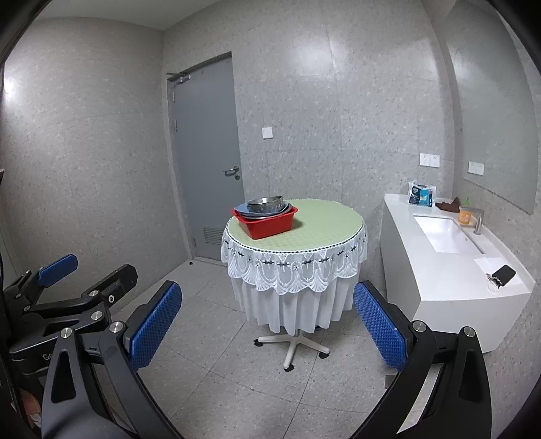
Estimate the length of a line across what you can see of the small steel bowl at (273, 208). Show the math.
True size ≈ 15.9 cm
Edge pixels: (246, 207), (283, 203)
Size in the image = √((283 - 246)² + (207 - 203)²) = 37 px
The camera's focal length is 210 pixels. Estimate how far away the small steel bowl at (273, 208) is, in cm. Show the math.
Distance from the camera = focal length · true size / size in the image = 210 · 15.9 / 37 = 90.2 cm
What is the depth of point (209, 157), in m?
1.963
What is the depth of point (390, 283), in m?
0.928
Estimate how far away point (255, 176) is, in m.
1.776
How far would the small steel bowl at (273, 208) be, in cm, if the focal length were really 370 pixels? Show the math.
Distance from the camera = focal length · true size / size in the image = 370 · 15.9 / 37 = 159.0 cm
